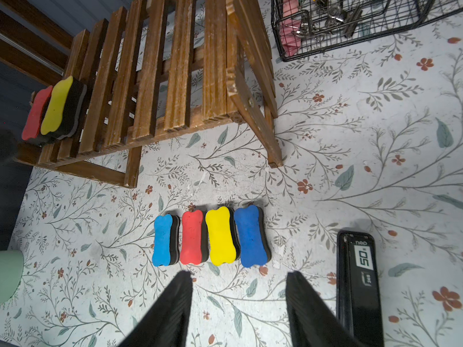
tool tip to the blue eraser at (248, 217) along axis = 5.7 inches
side offset the blue eraser at (248, 217) = Right: 0.3 inches
the yellow eraser at (219, 218) offset left or right = Left: 1.3 inches
required lateral move for the red eraser at (194, 254) = Left
